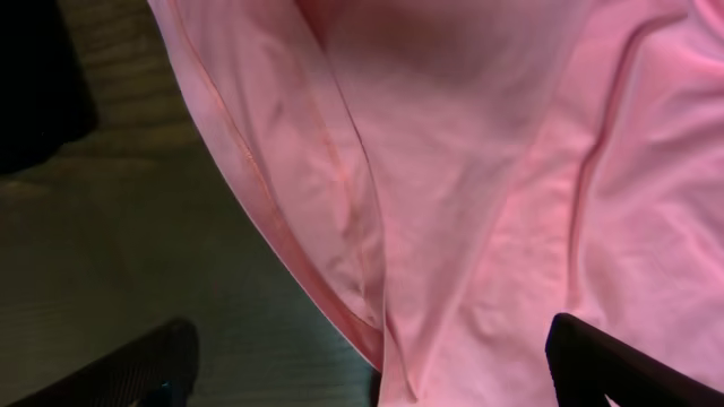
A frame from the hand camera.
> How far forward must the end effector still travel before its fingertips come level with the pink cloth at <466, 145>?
Approximately 12.4 centimeters.
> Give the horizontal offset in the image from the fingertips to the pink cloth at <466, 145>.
5.6 centimeters right.
